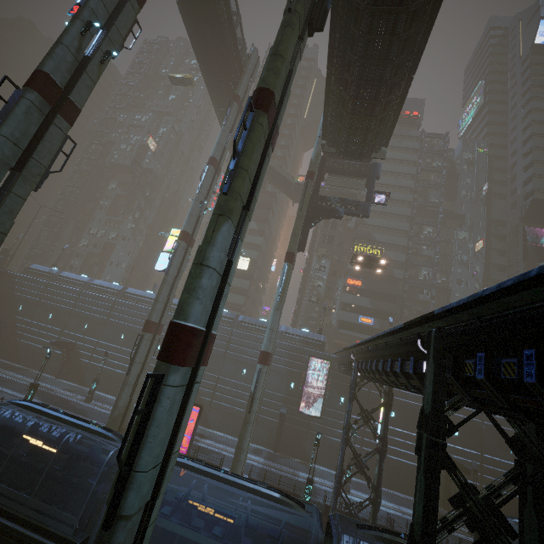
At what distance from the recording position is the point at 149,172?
61.5 metres

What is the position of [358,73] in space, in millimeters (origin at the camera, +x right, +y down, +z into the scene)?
(5476, -12599, 17266)

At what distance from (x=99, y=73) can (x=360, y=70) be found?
15.2 m

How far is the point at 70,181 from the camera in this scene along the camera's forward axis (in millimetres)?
63031

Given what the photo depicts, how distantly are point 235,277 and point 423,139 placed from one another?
46.5 metres

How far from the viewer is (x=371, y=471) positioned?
29484mm

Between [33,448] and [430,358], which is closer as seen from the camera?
[430,358]

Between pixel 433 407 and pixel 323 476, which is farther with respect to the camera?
pixel 323 476

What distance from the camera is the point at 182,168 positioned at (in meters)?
71.4

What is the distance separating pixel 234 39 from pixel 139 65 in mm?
60731

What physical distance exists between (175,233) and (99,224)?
148ft

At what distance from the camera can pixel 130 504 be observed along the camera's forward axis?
6449 millimetres

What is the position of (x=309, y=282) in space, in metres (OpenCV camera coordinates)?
(6.61, 1.86, 47.56)

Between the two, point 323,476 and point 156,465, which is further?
point 323,476

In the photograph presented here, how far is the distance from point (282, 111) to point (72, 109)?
34.6 ft

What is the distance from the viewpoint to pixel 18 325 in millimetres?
39656

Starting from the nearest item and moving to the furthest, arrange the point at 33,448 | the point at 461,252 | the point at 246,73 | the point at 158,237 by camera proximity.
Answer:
the point at 33,448 < the point at 246,73 < the point at 461,252 < the point at 158,237

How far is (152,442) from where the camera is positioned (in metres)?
6.84

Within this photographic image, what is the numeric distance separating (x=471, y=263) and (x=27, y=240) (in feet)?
342

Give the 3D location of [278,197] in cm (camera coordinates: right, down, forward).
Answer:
(138, -1608, 5881)

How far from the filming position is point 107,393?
117 feet

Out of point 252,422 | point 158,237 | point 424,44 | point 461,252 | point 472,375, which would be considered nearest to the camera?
point 472,375

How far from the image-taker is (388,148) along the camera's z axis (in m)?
53.9
